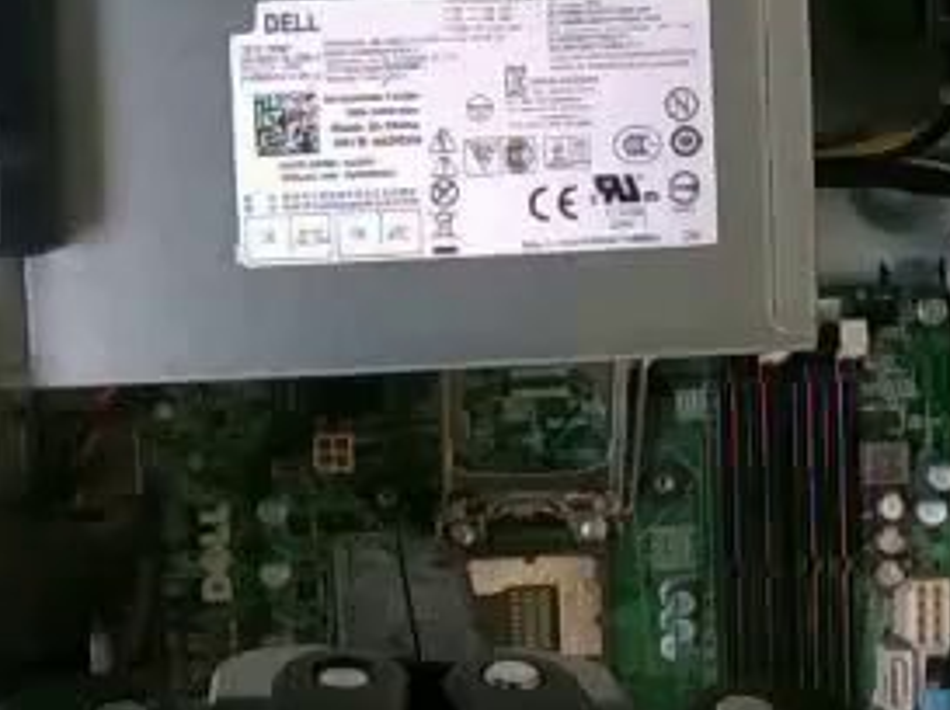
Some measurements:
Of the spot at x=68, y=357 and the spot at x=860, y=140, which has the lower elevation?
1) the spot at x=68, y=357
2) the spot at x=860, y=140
2) the spot at x=860, y=140
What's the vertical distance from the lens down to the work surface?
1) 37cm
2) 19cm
1) 37cm
